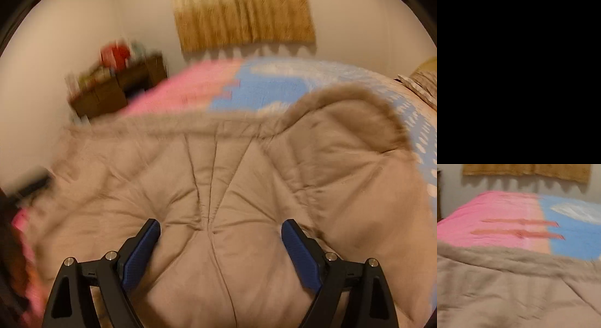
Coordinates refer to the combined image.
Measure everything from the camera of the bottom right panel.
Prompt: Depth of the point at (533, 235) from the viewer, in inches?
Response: 18.5 in

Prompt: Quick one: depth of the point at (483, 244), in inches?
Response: 15.9 in

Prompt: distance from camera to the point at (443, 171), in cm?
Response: 186.1 cm

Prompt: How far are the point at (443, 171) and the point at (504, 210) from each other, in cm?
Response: 175.8 cm

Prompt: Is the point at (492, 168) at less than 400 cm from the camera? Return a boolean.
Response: true

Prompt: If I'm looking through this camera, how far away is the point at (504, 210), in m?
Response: 0.685 m

